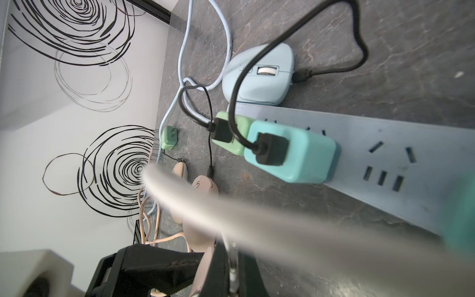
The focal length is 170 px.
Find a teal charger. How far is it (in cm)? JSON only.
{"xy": [307, 165], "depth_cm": 8.1}
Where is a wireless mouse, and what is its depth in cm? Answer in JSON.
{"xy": [268, 81], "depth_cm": 16.2}
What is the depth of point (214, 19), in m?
0.319
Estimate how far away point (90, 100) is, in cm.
52.6
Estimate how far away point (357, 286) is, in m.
0.113
